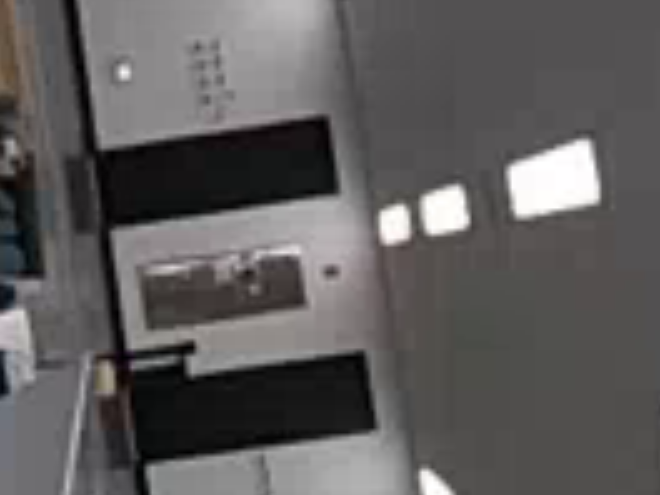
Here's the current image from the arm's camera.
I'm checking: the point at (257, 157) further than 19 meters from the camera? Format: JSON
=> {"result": false}
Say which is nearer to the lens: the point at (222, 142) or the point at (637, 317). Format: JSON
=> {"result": "point at (637, 317)"}
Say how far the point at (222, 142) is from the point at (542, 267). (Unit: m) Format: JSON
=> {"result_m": 5.29}
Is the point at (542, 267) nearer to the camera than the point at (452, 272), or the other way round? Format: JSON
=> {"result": "point at (542, 267)"}
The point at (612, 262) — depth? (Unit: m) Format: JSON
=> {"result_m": 4.81}
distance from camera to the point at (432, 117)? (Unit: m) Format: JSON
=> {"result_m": 7.77}
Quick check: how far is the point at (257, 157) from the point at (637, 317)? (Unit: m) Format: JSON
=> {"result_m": 6.32}
